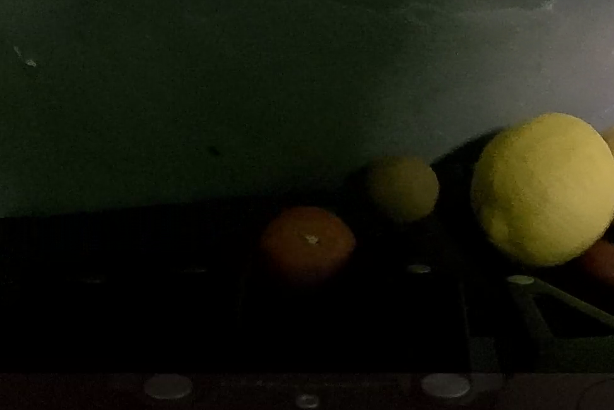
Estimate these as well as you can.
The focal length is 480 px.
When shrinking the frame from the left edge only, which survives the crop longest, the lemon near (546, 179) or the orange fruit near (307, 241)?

The lemon

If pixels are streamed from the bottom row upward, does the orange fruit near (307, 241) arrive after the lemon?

No

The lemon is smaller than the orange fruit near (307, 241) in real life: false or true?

False

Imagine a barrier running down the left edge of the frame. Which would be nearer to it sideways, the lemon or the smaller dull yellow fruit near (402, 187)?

The smaller dull yellow fruit

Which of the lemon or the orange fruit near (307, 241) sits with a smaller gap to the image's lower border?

The orange fruit

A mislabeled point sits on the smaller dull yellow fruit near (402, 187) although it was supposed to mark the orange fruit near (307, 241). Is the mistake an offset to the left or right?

Right

